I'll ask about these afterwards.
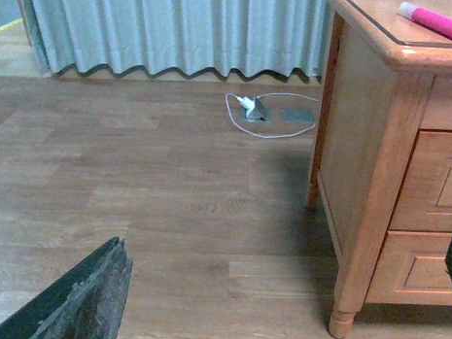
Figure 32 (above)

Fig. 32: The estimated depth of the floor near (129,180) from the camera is 42.2 inches.
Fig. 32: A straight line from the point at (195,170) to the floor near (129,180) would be 7.3 inches long.
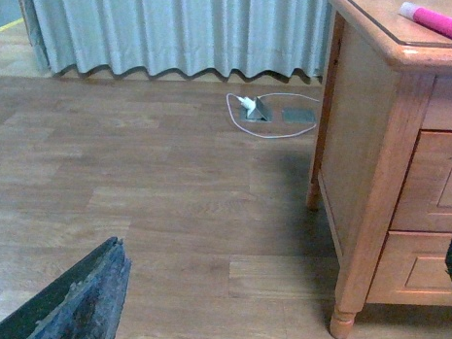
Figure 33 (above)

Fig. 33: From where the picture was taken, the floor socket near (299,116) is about 56.6 inches away.
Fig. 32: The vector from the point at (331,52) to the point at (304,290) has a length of 18.2 inches.
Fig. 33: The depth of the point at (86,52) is 64.8 inches.
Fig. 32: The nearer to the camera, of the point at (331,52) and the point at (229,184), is the point at (331,52).
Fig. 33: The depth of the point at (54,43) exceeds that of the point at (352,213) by 41.3 inches.
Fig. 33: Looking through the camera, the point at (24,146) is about 47.9 inches away.
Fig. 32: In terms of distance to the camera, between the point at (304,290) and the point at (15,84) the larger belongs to the point at (15,84).
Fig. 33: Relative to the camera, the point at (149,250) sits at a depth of 33.9 inches.
